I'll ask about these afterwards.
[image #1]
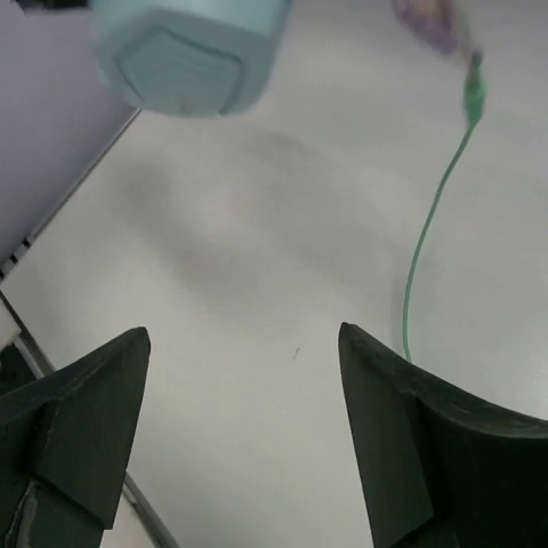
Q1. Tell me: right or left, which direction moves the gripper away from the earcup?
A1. right

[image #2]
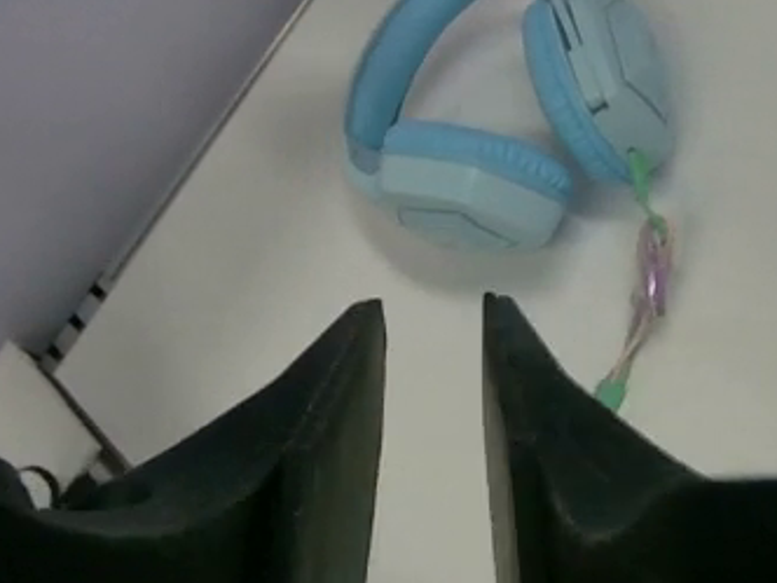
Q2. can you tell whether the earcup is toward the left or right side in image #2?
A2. right

